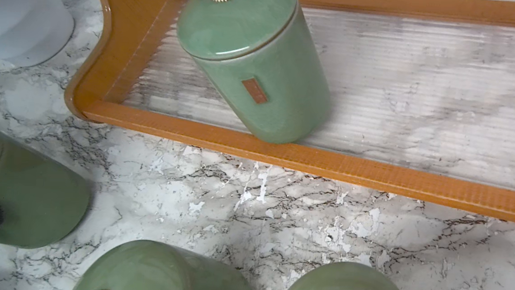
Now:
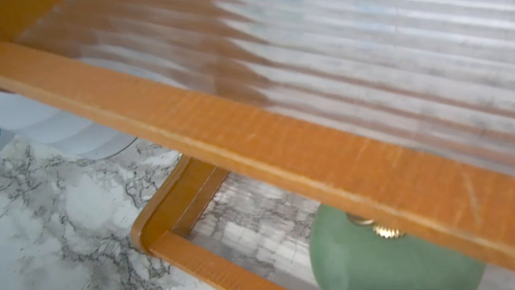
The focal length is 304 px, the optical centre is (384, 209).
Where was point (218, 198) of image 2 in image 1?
[142, 81]
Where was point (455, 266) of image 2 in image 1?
[265, 15]
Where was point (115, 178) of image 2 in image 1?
[49, 78]
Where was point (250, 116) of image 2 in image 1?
out of view
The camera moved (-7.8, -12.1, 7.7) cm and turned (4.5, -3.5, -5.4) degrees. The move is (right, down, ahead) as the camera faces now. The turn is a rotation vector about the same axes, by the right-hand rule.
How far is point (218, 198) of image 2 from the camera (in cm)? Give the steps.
Match in image 1: (142, 81)
Lens distortion: small, but non-square pixels can throw off triangulation
Depth: about 28.6 cm
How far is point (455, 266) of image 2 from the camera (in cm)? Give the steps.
Match in image 1: (265, 15)
Lens distortion: small, but non-square pixels can throw off triangulation
Depth: about 11.9 cm
